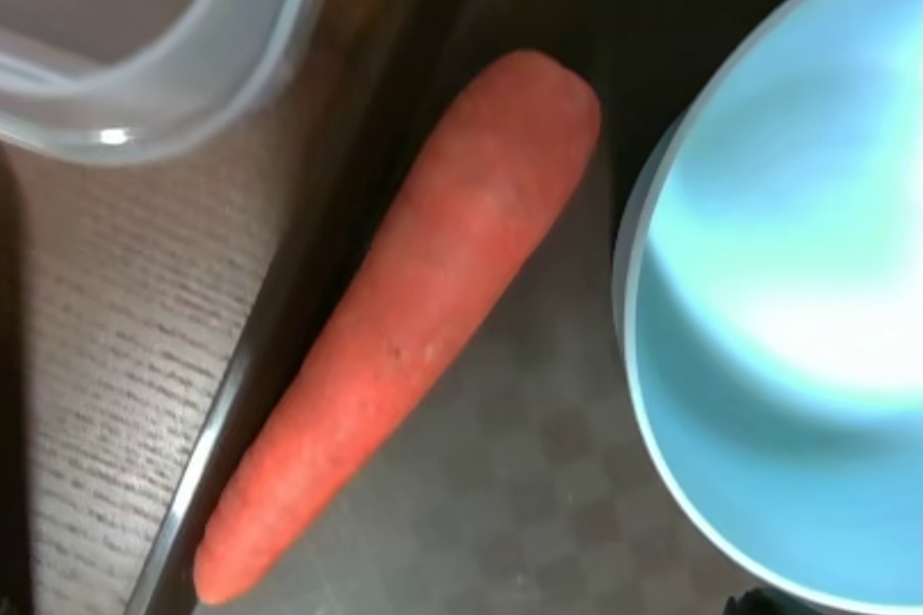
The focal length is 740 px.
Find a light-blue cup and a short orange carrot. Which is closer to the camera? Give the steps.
Light-blue cup: pixel (860, 244), depth ≈ 16.5 cm
Short orange carrot: pixel (495, 174), depth ≈ 13.6 cm
Comparison: 13.6 < 16.5
Closer: short orange carrot
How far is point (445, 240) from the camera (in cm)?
14.0
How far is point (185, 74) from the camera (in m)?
0.160
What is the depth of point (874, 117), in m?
0.158
